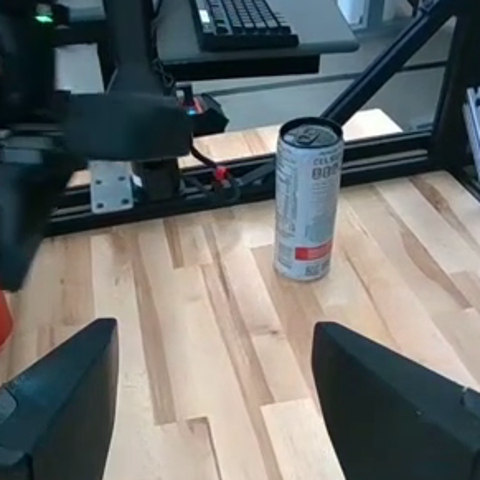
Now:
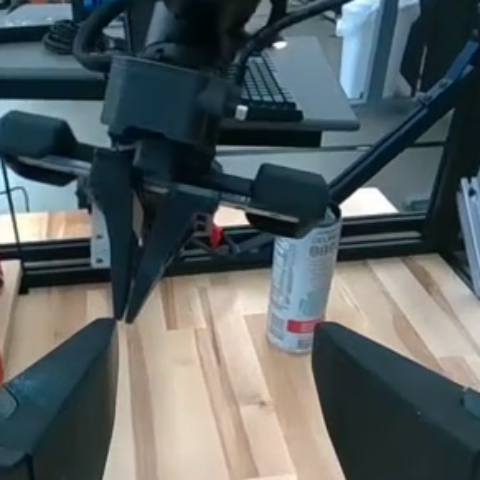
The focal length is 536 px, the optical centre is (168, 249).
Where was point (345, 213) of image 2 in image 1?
[347, 136]
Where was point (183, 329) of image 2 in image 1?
[190, 266]
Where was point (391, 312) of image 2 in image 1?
[400, 232]
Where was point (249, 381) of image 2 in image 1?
[260, 312]
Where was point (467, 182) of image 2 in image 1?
[474, 92]
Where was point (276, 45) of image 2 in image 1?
out of view
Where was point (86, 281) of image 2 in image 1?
[89, 227]
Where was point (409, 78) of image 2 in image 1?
out of view
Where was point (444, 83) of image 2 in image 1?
out of view
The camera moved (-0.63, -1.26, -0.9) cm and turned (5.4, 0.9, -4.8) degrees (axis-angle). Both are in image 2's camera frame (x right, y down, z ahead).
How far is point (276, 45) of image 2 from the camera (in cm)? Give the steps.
In image 1: out of view, so can't triangulate
Estimated depth ≈ 130.2 cm
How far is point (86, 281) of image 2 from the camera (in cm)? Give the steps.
In image 1: (89, 227)
Lens distortion: small
With the camera's turn undone = (89, 227) rotated by (-5.4, -0.9, 4.8) degrees = (80, 271)
Shift in y = 271 - 281 = -10 px
Pixels from centre = 271 - 249 = 22 px
Depth = (focal length × move down - pixels from centre × move ahead) / shift = (536 × (-1.26) - 22 × (-0.9)) / (-10) = (-675.36 - (-19.8)) / (-10) = -655.56 / (-10) = 65.6 cm
